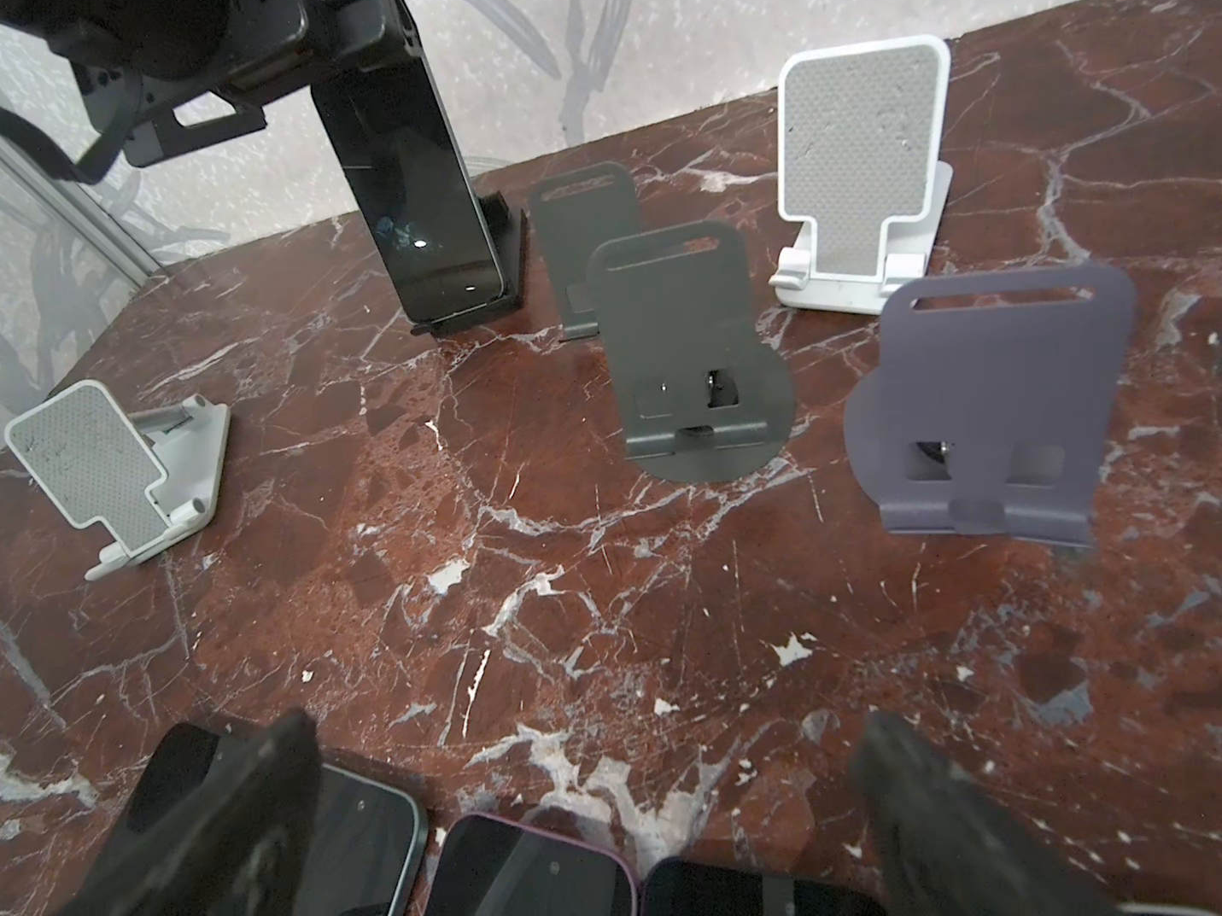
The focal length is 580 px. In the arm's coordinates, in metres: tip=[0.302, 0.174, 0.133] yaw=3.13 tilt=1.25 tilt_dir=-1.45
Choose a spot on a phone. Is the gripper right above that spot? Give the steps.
Phone: pixel (507, 871)
Going straight down, the gripper lands at: (722, 853)
Gap right in the image ≈ -0.069 m
Gap up in the image ≈ -0.002 m
Image right, in the arm's axes = (cos(yaw), sin(yaw)) = (cos(3.13), sin(3.13)) = (-1.000, 0.012)
Image up, in the arm's axes = (-sin(yaw), cos(yaw)) = (-0.012, -1.000)
Move = gap right × image right + gap up × image up = -0.069 × (-1.000, 0.012) + (-0.002) × (-0.012, -1.000) = (0.069, 0.001) m
New position = tip + move = (0.302, 0.174) + (0.069, 0.001) = (0.371, 0.175) m
Length of the move = √(0.069² + 0.001²) = 0.069 m
Lined up (within 0.02 m)? 0.069 ≥ 0.02, so no
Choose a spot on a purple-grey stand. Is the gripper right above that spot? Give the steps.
Purple-grey stand: pixel (979, 412)
Going straight down, the gripper lands at: (722, 853)
Gap right in the image ≈ 0.108 m
Gap up in the image ≈ 0.092 m
Image right, in the arm's axes = (cos(yaw), sin(yaw)) = (cos(3.13), sin(3.13)) = (-1.000, 0.012)
Image up, in the arm's axes = (-sin(yaw), cos(yaw)) = (-0.012, -1.000)
Move = gap right × image right + gap up × image up = 0.108 × (-1.000, 0.012) + 0.092 × (-0.012, -1.000) = (-0.109, -0.091) m
New position = tip + move = (0.302, 0.174) + (-0.109, -0.091) = (0.193, 0.083) m
Length of the move = √((-0.109)² + (-0.091)²) = 0.142 m
Lined up (within 0.02 m)? 0.142 ≥ 0.02, so no
